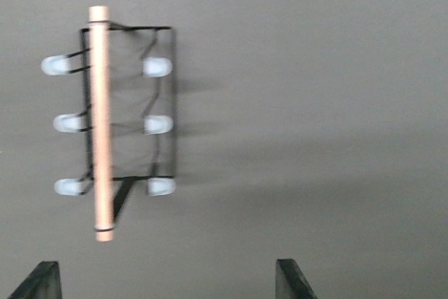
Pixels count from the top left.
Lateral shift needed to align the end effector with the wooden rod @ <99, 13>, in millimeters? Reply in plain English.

The lateral move that lines the hand up with the wooden rod @ <99, 13> is 81 mm left.

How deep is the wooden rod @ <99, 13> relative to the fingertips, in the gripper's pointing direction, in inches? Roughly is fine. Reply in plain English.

The forward offset of the wooden rod @ <99, 13> from the gripper's fingertips along the gripper's axis is 8 in.

